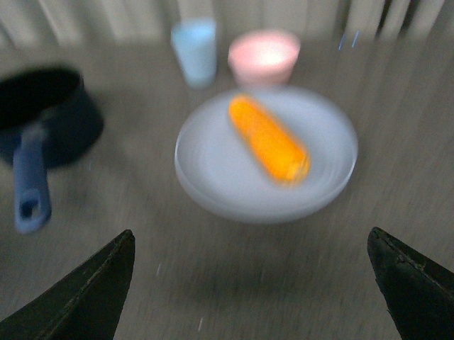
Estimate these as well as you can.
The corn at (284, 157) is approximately 0.049 metres in width.
